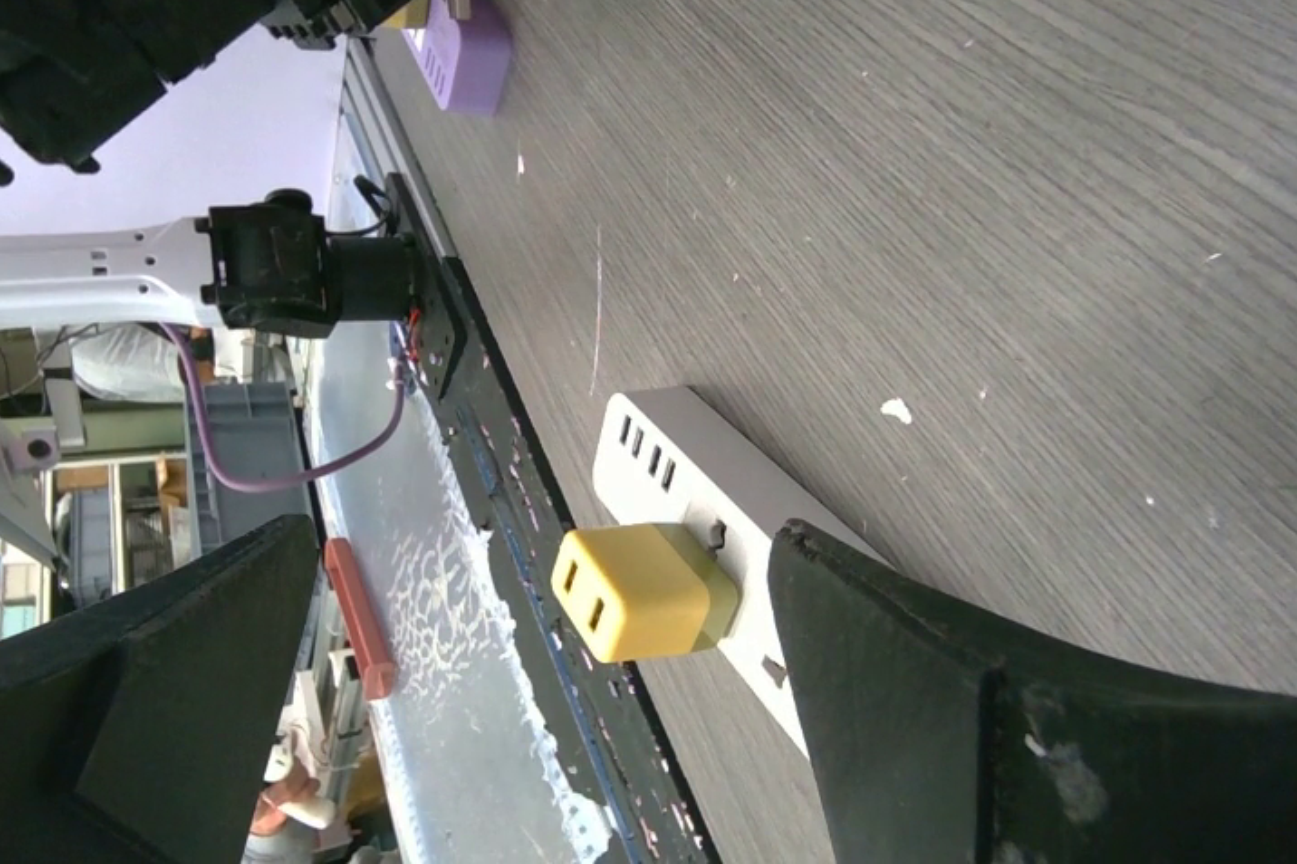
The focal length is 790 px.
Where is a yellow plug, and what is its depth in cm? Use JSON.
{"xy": [643, 591], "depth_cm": 23.0}
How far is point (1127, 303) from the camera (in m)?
0.17
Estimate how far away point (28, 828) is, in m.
0.07
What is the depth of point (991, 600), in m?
0.20
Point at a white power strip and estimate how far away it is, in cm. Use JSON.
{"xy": [682, 473], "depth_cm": 26.8}
